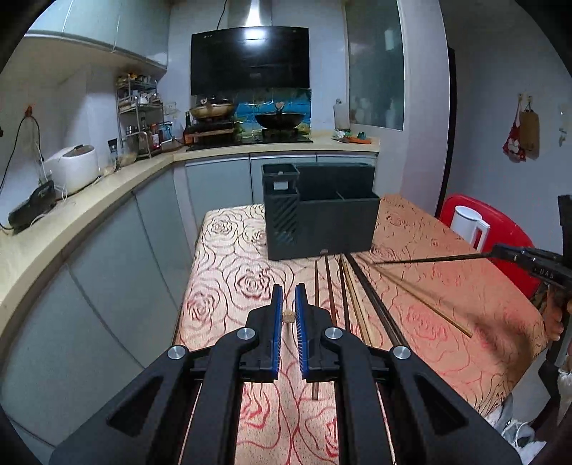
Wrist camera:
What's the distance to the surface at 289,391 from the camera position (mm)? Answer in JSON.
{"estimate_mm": 200}
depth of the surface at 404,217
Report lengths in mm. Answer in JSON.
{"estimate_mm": 568}
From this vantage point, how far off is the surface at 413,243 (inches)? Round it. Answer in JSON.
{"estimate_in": 18}
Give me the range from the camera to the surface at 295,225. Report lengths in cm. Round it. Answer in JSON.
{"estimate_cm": 38}
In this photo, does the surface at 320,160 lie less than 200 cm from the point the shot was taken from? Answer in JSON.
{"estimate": true}
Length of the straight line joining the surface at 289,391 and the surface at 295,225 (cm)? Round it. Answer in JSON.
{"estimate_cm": 26}
